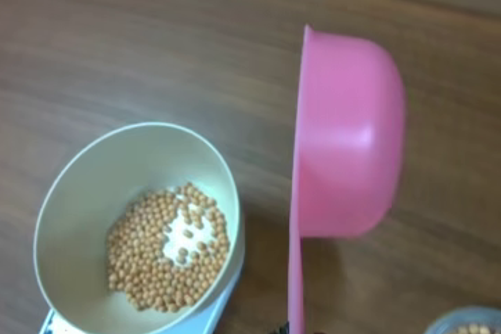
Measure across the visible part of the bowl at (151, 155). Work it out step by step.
Real size ≈ 16.3 cm
Opposite edges: (102, 137), (170, 326)
Size in the image = √((170 - 102)² + (326 - 137)²) = 201 px
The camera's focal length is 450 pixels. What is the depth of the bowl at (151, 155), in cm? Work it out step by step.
Depth = focal length × real size / size in the image = 450 × 16.3 / 201 = 36.5 cm
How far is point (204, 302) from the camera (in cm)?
31.5
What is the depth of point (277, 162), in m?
0.441
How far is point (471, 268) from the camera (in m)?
0.373
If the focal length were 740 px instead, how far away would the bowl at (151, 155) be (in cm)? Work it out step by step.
Depth = focal length × real size / size in the image = 740 × 16.3 / 201 = 60.0 cm
